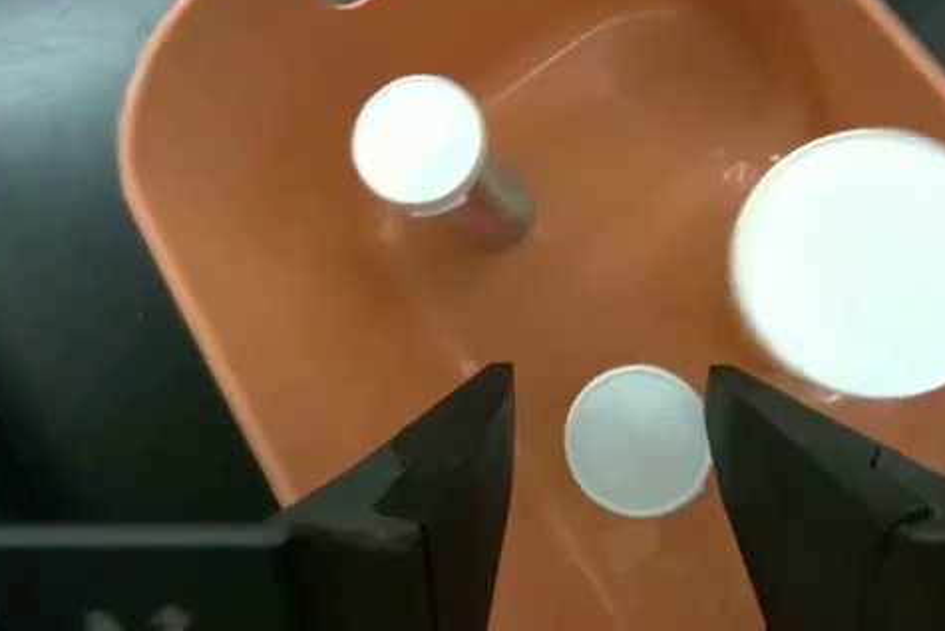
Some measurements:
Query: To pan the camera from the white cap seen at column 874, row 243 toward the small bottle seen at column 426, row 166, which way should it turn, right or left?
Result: left
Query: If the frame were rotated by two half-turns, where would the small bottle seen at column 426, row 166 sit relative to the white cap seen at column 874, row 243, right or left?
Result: left
